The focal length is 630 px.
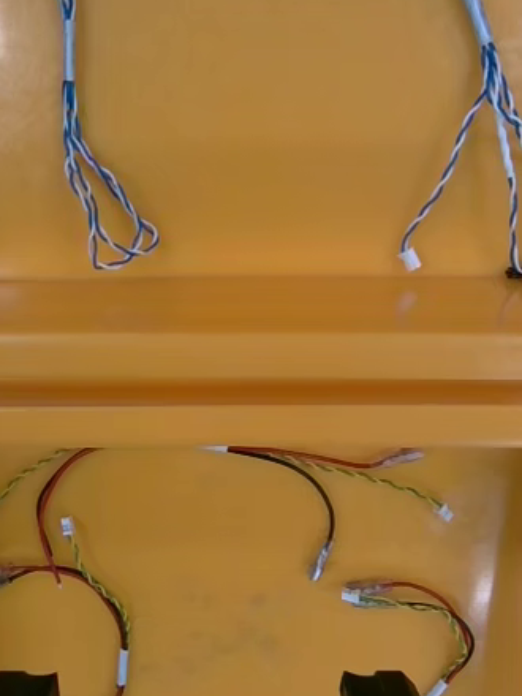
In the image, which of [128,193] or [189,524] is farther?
[189,524]

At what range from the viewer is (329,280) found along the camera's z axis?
0.255 m

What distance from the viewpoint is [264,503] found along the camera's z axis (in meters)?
0.284

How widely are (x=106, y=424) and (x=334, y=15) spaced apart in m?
0.161

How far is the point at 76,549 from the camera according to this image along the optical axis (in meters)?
0.290

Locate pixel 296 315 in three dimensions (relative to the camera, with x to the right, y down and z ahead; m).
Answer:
(0.012, -0.011, 0.216)

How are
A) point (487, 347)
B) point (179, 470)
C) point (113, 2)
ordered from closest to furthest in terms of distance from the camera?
point (487, 347) < point (113, 2) < point (179, 470)

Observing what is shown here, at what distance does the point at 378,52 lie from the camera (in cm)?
23.0

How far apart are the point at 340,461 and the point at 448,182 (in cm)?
12.2

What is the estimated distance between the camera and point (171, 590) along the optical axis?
299 millimetres

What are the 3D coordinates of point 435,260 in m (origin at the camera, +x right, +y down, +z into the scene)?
(0.068, -0.034, 0.254)

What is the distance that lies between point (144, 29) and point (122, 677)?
11.83 inches

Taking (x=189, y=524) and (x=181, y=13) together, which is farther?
(x=189, y=524)

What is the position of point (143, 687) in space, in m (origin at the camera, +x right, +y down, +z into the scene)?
(-0.063, 0.182, 0.318)

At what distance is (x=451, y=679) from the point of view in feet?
1.028

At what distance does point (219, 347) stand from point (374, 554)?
6.02 inches

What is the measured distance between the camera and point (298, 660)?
313 millimetres

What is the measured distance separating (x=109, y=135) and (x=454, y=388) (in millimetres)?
153

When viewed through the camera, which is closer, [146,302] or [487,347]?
[487,347]

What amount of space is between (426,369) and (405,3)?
12.7 cm

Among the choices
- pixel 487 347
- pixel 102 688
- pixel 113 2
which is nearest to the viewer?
pixel 487 347

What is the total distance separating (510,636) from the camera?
0.310 m

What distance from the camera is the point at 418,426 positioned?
204 mm
